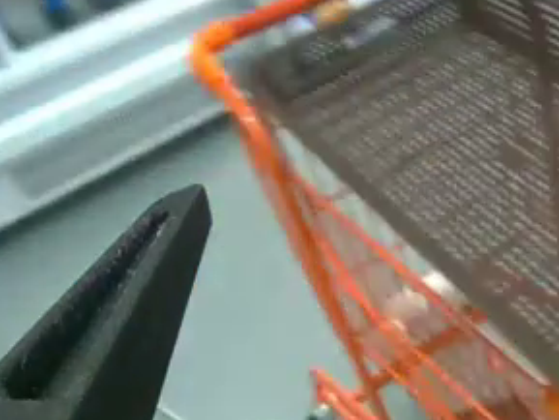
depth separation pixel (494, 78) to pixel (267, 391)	803 mm
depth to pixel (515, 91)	711 mm
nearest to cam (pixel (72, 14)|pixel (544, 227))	pixel (544, 227)
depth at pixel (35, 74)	1716 mm
